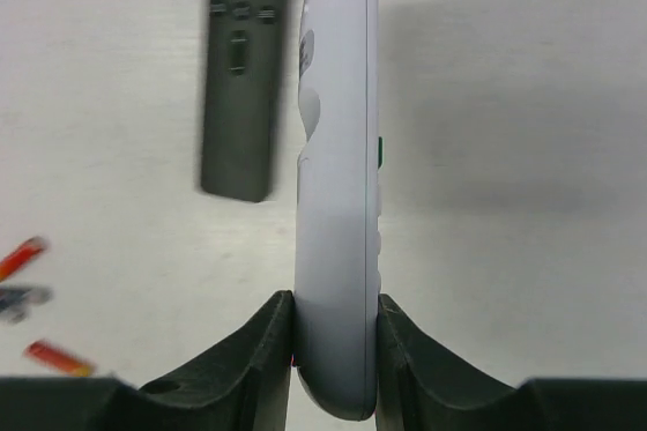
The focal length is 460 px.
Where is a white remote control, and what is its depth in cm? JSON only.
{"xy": [340, 201], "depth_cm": 11.9}
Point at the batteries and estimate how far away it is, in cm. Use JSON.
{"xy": [7, 303], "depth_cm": 29.1}
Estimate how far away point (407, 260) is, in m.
0.25
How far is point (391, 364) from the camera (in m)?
0.09
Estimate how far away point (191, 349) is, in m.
0.29
